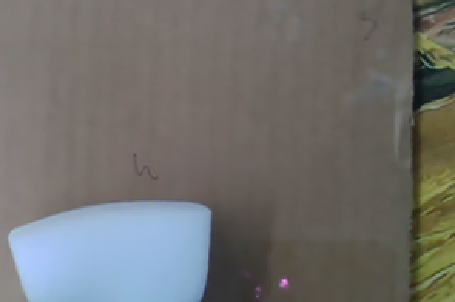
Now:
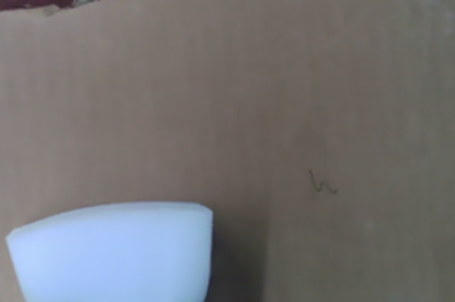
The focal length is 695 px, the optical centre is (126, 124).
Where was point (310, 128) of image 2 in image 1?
[98, 74]
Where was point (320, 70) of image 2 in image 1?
[114, 16]
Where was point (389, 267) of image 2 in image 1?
hidden
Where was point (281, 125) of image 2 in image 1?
[69, 68]
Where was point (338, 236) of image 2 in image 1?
[115, 183]
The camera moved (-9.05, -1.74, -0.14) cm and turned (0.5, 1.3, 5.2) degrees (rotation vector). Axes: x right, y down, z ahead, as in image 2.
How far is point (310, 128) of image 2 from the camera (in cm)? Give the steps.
Match in image 1: (98, 74)
Lens distortion: small
Corrected for the turn = (98, 74) rotated by (-0.5, -1.3, -5.2) degrees = (78, 83)
Parallax in x = 78 - 310 = -232 px
Pixels from centre = 78 - 126 = -48 px
Depth = (focal length * move right - pixels from centre * move ahead) / parallax = (695 * (-9.05) - (-48) * (-0.14)) / (-232) = (-6289.75 - 6.72) / (-232) = -6296.47 / (-232) = 27.1 cm
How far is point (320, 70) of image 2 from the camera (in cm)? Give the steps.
Match in image 1: (114, 16)
Lens distortion: small
Corrected for the turn = (114, 16) rotated by (-0.5, -1.3, -5.2) degrees = (89, 24)
Parallax in x = 89 - 320 = -231 px
Pixels from centre = 89 - 126 = -37 px
Depth = (focal length * move right - pixels from centre * move ahead) / parallax = (695 * (-9.05) - (-37) * (-0.14)) / (-231) = (-6289.75 - 5.18) / (-231) = -6294.93 / (-231) = 27.3 cm
